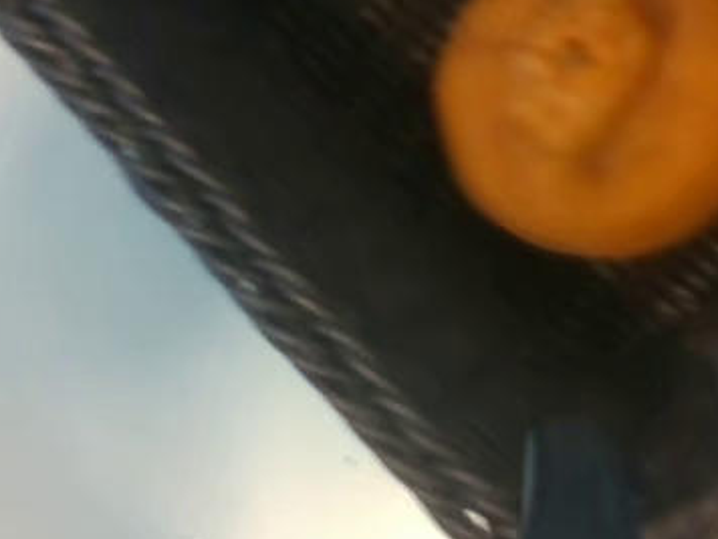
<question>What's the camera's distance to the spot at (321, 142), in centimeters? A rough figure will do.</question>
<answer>around 30 cm</answer>
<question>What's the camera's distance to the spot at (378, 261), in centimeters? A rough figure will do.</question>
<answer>around 27 cm</answer>
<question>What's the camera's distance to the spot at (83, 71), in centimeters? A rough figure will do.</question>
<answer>around 26 cm</answer>
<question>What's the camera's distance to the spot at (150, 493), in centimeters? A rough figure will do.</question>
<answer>around 36 cm</answer>
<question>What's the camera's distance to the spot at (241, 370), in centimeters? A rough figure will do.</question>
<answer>around 35 cm</answer>
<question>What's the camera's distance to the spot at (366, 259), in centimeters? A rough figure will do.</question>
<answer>around 27 cm</answer>
